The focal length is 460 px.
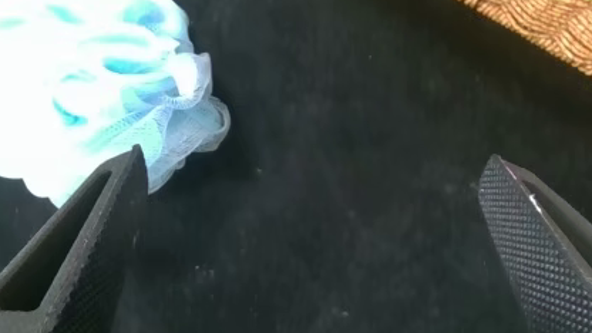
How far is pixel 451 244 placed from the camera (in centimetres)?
24.8

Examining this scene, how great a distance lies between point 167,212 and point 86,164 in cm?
8.6

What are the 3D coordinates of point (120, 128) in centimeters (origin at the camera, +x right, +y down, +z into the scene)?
(-8.3, -1.8, 21.5)

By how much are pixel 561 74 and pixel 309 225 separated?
6.07 inches

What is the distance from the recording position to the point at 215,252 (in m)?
0.28

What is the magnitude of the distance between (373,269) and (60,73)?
185 mm

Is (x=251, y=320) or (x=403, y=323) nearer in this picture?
(x=403, y=323)

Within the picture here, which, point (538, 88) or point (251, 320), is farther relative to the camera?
point (251, 320)

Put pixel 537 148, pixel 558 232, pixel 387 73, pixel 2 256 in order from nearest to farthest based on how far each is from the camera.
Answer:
1. pixel 558 232
2. pixel 537 148
3. pixel 387 73
4. pixel 2 256

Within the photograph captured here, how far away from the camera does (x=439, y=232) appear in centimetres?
25.0

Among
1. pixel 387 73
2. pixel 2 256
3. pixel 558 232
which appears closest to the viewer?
pixel 558 232

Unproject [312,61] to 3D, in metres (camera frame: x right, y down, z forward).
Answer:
(0.009, -0.062, 0.279)

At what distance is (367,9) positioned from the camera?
0.28m

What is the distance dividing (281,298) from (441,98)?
0.14 metres

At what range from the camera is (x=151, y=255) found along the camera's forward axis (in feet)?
0.95

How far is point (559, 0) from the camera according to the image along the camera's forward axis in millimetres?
202

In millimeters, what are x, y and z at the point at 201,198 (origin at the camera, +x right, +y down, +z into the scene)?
(-59, 20, 286)

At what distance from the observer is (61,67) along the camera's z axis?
0.664 feet

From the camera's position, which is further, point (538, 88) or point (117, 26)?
point (538, 88)

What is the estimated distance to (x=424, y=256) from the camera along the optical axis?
9.85 inches

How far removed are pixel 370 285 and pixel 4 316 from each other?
0.21 metres

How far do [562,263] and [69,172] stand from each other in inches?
7.96

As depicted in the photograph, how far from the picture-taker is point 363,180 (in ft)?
0.86
